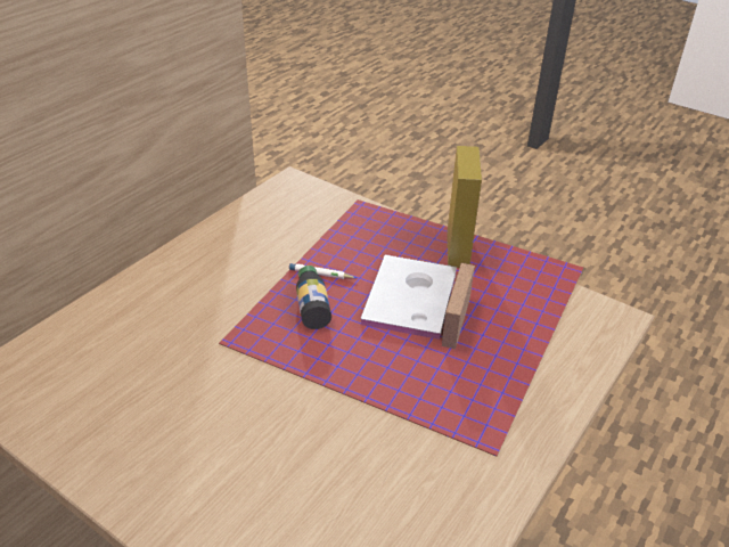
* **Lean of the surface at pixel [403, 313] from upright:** 90 deg
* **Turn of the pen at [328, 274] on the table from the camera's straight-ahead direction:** 77 deg
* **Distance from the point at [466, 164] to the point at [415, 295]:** 21.4 cm
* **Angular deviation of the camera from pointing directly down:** 51 deg
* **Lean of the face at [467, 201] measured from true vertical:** 0 deg
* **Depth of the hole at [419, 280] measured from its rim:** 1.1 cm
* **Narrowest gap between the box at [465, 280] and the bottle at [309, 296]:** 16.2 cm
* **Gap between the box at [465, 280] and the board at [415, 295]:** 0.6 cm
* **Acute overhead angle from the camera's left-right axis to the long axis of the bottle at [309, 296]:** 79 deg
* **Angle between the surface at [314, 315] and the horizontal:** 90 deg
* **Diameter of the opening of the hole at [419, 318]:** 2.4 cm
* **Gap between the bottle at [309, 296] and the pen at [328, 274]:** 1.9 cm
